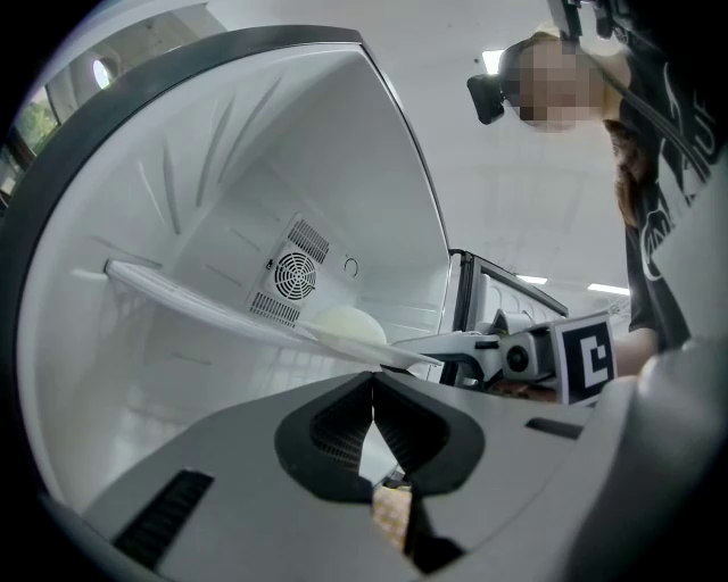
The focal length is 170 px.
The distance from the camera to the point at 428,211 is 24.3 centimeters.
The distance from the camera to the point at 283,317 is 26.8 centimeters.
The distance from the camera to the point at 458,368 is 25.0 centimeters.
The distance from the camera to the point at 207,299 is 17.2 centimeters.
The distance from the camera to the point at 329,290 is 34.9 centimeters.
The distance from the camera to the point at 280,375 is 27.0 centimeters.
